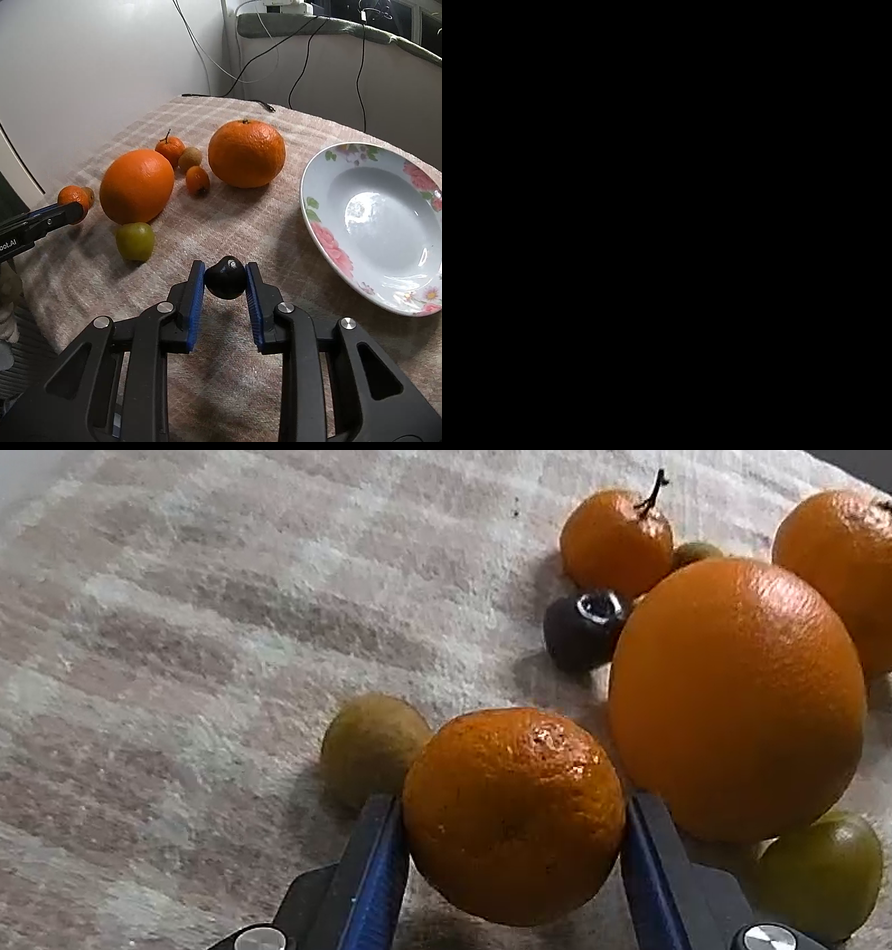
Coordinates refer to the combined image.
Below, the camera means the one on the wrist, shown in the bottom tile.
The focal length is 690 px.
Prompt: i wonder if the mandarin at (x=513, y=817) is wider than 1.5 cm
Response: yes

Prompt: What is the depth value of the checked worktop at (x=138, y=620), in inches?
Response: 6.4 in

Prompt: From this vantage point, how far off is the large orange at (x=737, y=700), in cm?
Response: 14.1 cm

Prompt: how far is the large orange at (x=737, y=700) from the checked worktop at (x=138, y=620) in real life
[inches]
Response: 5.9 in

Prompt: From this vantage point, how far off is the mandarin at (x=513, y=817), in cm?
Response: 10.4 cm

